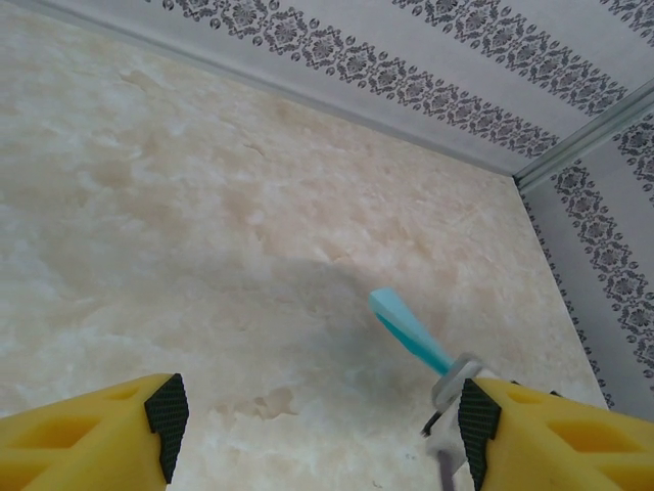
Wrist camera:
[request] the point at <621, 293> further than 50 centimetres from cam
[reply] Yes
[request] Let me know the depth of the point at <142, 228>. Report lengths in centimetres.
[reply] About 39.2 centimetres
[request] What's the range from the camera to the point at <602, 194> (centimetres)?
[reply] About 78.4 centimetres
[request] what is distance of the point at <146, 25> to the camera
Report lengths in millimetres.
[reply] About 511 millimetres
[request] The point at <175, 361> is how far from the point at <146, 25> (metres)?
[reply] About 0.428 metres
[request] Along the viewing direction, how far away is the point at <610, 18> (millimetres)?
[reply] About 600 millimetres
